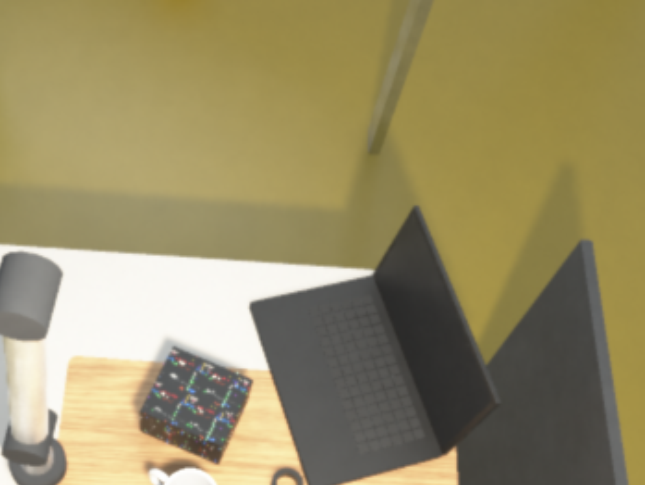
please estimate depth for the laptop at (376, 365)
Round it. Reply in plain English.
I'd estimate 1.6 m.
Tell me the distance from the camera to the spot at pixel (281, 345). Round it. Reply in plain English.
Around 1.6 m.
How far are the laptop at (376, 365) and the box at (194, 406) from each other? Round it. Reply in plain English.
approx 0.3 m
Do you think the box at (194, 406) or the spot at pixel (374, 308) is closer to the camera? Reply in plain English.
The box at (194, 406) is nearer the lens.
What's the distance to the spot at pixel (315, 282) from the camera position? Round it. Reply in plain English.
Its depth is about 1.7 m.
Estimate how far from the lens the spot at pixel (433, 265) is. Round it. Reply in plain English.
About 1.5 m from the camera.
